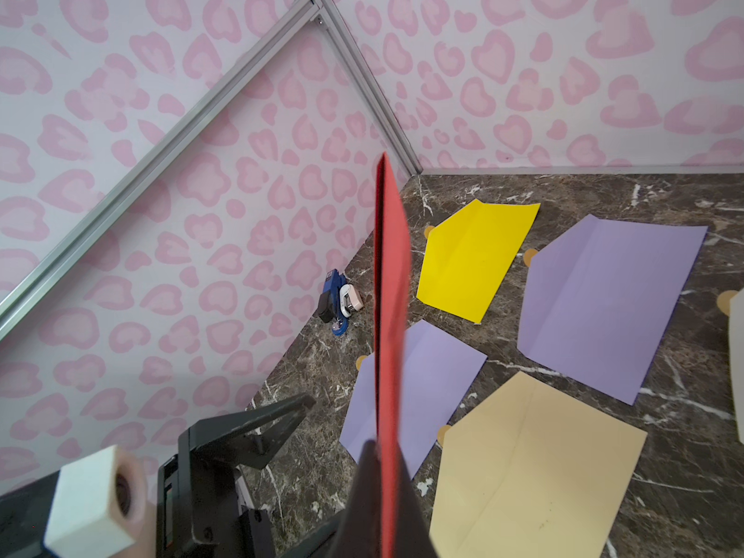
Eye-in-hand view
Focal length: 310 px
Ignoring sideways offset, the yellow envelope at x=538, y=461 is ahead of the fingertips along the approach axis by 15.6 centimetres.
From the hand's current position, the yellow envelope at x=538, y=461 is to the right.
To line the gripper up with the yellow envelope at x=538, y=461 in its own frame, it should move 16.9 centimetres right and 22.3 centimetres down.
